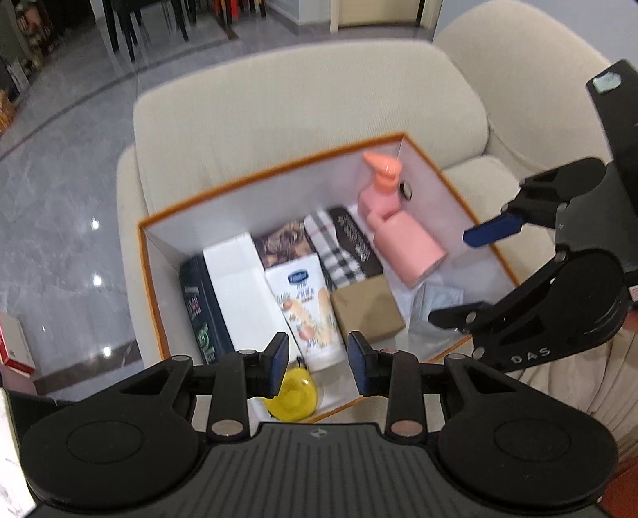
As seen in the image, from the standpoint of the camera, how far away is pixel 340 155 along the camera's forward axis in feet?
0.97

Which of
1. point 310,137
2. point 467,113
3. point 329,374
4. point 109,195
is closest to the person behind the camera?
point 329,374

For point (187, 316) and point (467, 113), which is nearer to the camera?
point (187, 316)

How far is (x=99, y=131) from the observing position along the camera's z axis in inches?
41.84

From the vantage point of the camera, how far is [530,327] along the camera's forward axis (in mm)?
118

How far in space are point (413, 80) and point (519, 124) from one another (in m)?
0.20

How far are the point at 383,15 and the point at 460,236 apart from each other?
1969mm

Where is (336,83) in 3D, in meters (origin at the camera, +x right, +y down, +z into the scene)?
(0.026, -0.267, 0.409)

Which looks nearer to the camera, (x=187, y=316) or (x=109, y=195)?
(x=187, y=316)

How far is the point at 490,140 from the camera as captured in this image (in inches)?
18.24

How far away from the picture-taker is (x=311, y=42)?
4.467ft

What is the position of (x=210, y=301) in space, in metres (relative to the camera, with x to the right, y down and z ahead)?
(-0.114, 0.045, 0.305)

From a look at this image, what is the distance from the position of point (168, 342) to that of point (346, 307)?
16.4cm

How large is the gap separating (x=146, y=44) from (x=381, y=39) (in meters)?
1.57

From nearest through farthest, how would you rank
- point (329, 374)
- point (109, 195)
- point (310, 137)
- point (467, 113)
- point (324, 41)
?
point (329, 374)
point (310, 137)
point (467, 113)
point (109, 195)
point (324, 41)

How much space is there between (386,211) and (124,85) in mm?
1720

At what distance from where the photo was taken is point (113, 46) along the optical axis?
56.32 inches

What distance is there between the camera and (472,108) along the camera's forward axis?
0.45 metres

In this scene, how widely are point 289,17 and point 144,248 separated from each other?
5.963ft

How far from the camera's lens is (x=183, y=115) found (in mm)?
378

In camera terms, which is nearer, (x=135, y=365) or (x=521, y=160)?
(x=521, y=160)

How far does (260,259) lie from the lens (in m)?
0.33

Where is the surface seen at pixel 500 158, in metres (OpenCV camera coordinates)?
(0.323, -0.182, 0.455)
